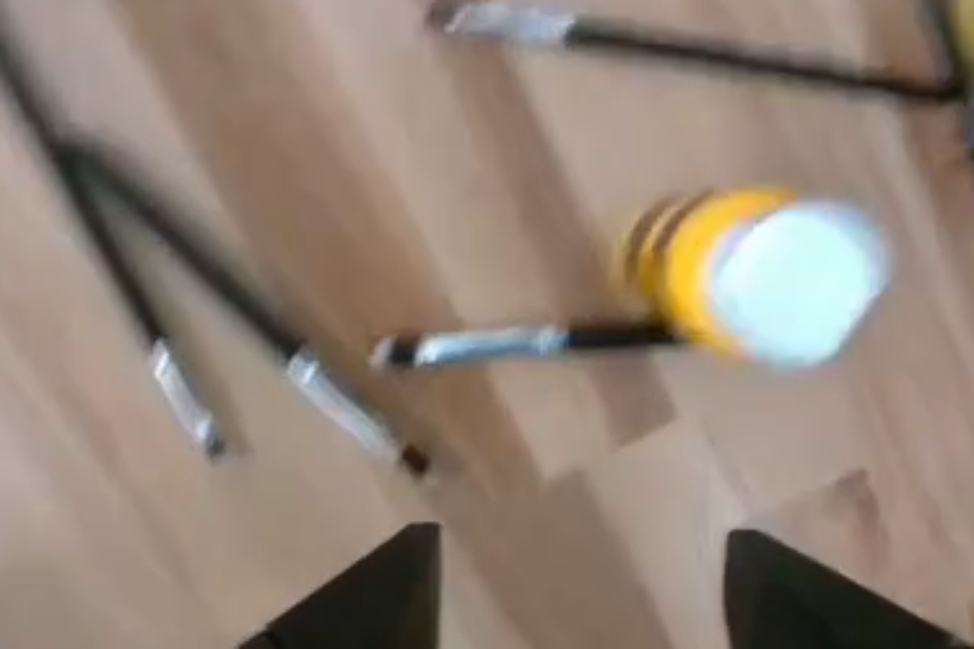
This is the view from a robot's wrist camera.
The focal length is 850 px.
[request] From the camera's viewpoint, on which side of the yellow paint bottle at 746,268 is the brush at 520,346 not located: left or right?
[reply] Right
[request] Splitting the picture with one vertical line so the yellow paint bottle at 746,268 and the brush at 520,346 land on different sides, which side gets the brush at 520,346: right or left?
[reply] Left
